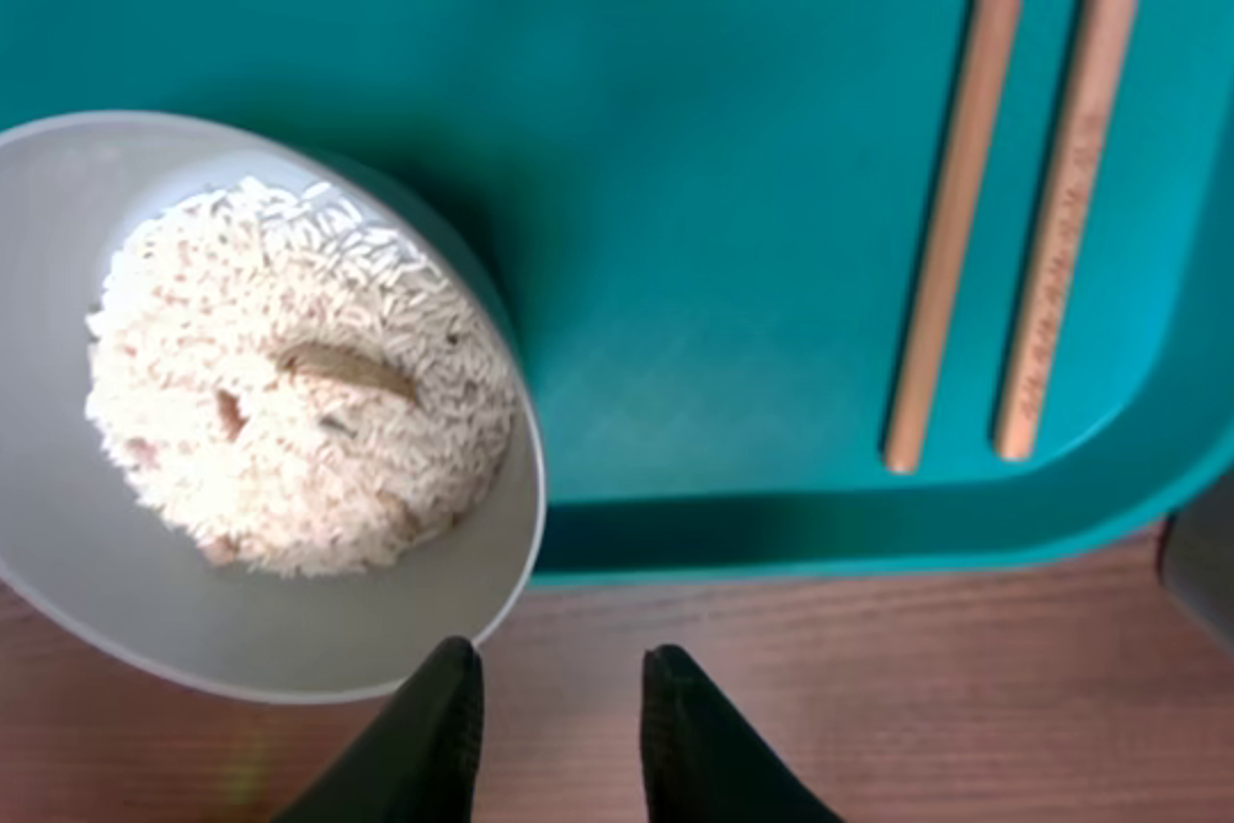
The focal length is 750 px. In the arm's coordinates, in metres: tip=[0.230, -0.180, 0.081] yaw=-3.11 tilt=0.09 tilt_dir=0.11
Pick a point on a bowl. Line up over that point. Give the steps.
Bowl: at (17, 225)
Spot straight below the gripper: (593, 395)
Offset right in the picture ≈ -0.102 m
Offset up in the picture ≈ 0.044 m
Picture right, in the arm's axes = (cos(yaw), sin(yaw)) = (cos(-3.11), sin(-3.11)) = (-1.000, -0.032)
Picture up, in the arm's axes = (-sin(yaw), cos(yaw)) = (0.032, -1.000)
Move = offset right · picture right + offset up · picture up = -0.102 · (-1.000, -0.032) + 0.044 · (0.032, -1.000) = (0.103, -0.041) m
New position = tip + move = (0.230, -0.180) + (0.103, -0.041) = (0.333, -0.221) m
Length of the move = √(0.103² + (-0.041)²) = 0.111 m
Lined up already (within 0.02 m)? 0.111 ≥ 0.02, so no
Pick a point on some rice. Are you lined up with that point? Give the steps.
Rice: at (311, 467)
Spot straight below the gripper: (593, 395)
Offset right in the picture ≈ -0.062 m
Offset up in the picture ≈ -0.012 m
Picture right, in the arm's axes = (cos(yaw), sin(yaw)) = (cos(-3.11), sin(-3.11)) = (-1.000, -0.032)
Picture up, in the arm's axes = (-sin(yaw), cos(yaw)) = (0.032, -1.000)
Move = offset right · picture right + offset up · picture up = -0.062 · (-1.000, -0.032) + (-0.012) · (0.032, -1.000) = (0.062, 0.014) m
New position = tip + move = (0.230, -0.180) + (0.062, 0.014) = (0.292, -0.166) m
Length of the move = √(0.062² + 0.014²) = 0.064 m
Lined up (within 0.02 m)? 0.064 ≥ 0.02, so no
